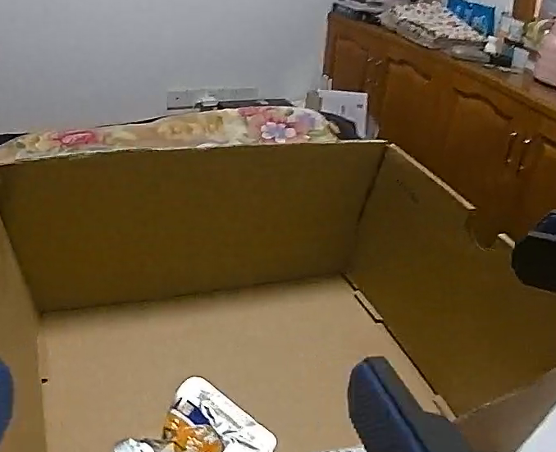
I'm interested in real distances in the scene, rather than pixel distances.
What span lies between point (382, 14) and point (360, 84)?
0.341 meters

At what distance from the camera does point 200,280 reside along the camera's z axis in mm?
388

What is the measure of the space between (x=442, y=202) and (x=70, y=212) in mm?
256

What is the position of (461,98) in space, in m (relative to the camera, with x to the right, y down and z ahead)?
(0.643, -0.427, 1.619)

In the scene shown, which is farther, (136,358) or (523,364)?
(136,358)

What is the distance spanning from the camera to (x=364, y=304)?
41.6cm

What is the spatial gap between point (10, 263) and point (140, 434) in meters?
0.137

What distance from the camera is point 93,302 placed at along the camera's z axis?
1.174 feet

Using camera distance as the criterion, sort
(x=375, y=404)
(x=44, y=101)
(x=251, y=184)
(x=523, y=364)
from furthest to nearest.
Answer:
(x=44, y=101), (x=251, y=184), (x=523, y=364), (x=375, y=404)

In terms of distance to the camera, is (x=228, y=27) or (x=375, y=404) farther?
(x=228, y=27)

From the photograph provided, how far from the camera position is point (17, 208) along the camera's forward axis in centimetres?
29.7

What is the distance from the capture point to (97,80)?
1903 millimetres

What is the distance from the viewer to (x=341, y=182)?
396 mm

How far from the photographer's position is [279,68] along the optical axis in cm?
226.7

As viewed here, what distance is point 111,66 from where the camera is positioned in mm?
1898

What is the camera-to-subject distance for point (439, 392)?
34.1cm

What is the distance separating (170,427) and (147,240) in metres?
0.137

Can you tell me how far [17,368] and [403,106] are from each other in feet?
6.102

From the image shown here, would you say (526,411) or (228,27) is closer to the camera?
(526,411)

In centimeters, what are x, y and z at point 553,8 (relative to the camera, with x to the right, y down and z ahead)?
(111.9, -82.5, 163.3)

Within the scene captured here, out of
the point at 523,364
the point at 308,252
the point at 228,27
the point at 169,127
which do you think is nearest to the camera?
the point at 523,364

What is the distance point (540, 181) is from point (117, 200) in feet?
4.591

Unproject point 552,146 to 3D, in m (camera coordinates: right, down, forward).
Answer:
(0.826, -0.229, 1.326)
